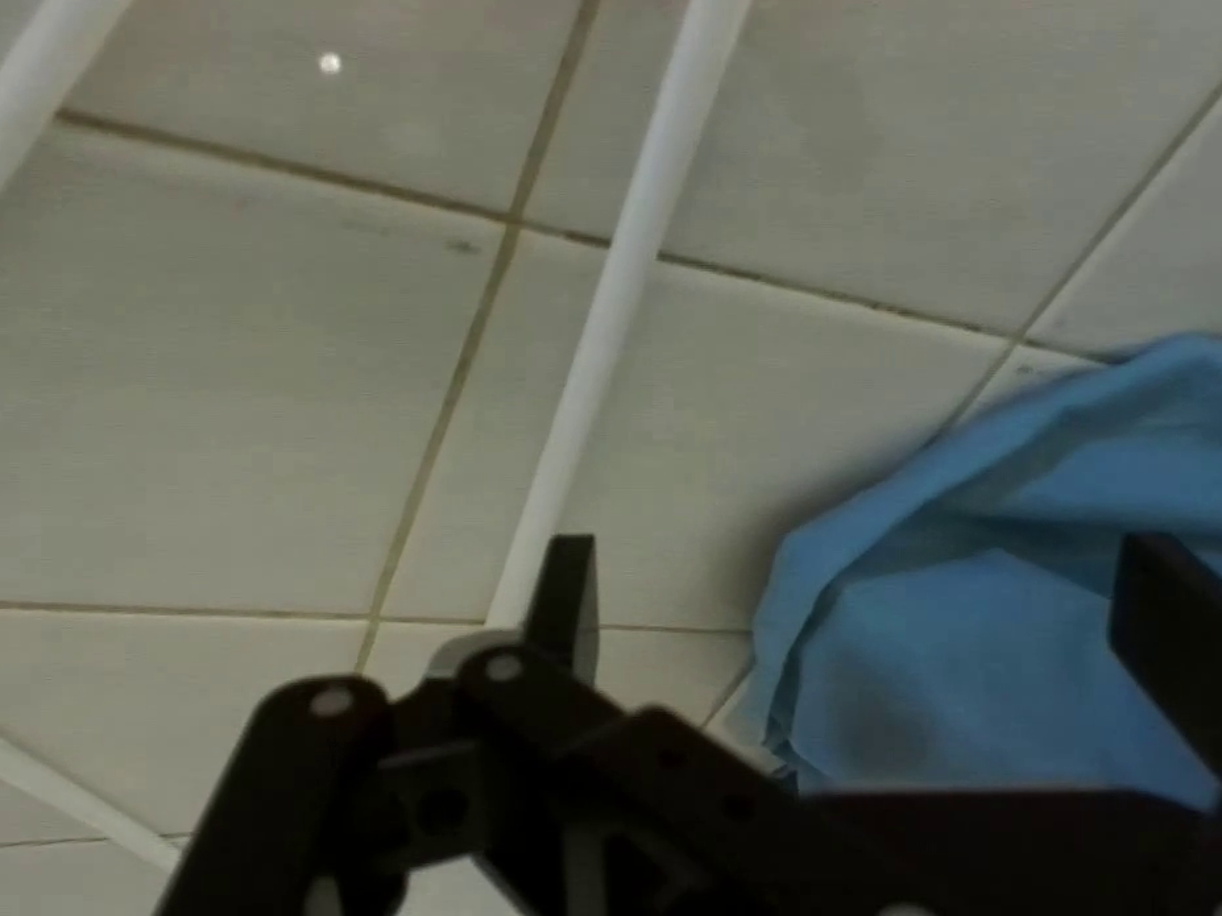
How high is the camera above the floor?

Roughly 132mm

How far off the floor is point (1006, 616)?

Roughly 33mm

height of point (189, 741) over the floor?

Roughly 0mm

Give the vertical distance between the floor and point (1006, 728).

Roughly 56mm

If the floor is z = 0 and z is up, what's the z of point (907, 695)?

Roughly 45mm

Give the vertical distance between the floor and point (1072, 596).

Roughly 30mm

